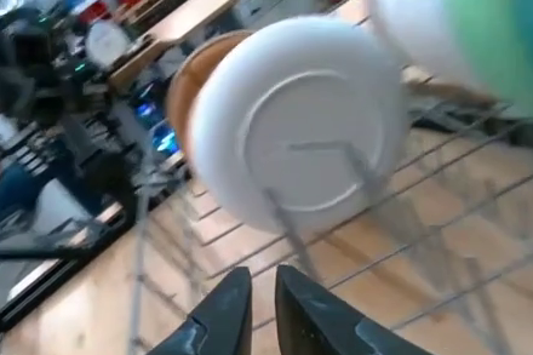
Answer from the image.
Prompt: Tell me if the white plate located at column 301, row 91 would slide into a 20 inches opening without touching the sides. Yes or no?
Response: Yes

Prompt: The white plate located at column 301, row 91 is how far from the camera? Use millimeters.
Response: 316 millimeters

